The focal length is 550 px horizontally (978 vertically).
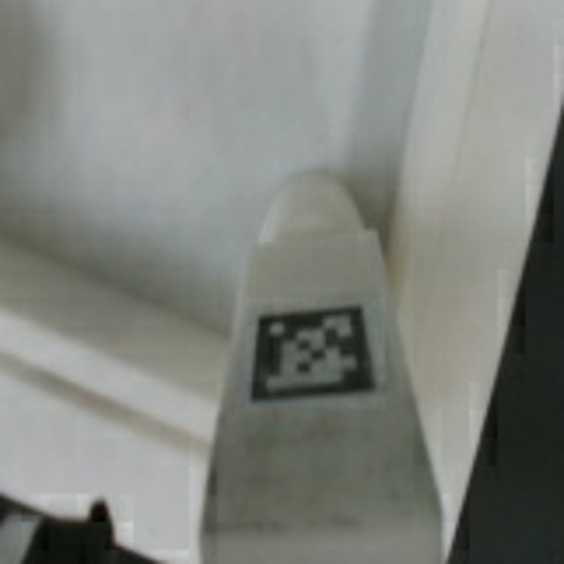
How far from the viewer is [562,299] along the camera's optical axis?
0.160 metres

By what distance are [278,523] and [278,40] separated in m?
0.094

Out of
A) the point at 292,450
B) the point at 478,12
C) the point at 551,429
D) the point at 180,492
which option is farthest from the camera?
the point at 551,429

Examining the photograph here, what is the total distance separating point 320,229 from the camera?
0.129m

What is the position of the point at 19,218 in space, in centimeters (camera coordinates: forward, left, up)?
(15.8, 7.3, 1.0)

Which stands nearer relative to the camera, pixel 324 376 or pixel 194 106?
pixel 324 376

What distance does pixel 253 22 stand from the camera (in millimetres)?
146

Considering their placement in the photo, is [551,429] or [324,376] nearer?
[324,376]

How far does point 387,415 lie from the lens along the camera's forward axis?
0.081 m

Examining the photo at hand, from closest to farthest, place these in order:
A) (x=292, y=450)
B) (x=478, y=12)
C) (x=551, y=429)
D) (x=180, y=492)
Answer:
(x=292, y=450) → (x=478, y=12) → (x=180, y=492) → (x=551, y=429)

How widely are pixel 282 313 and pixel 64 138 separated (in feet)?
0.266

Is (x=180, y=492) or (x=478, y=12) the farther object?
(x=180, y=492)

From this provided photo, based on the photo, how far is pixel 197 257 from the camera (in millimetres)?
159

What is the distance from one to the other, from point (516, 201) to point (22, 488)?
0.427ft

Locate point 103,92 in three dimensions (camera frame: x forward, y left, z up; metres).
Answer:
(0.151, 0.048, 0.029)

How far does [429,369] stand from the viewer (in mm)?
136

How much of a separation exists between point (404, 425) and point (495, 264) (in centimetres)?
6.2

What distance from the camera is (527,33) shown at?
0.119 meters

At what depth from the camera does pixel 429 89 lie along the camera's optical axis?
0.134m

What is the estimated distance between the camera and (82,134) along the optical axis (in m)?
0.153

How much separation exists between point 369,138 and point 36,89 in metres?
0.090

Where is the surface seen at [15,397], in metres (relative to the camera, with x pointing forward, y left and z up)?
(0.143, 0.067, -0.016)
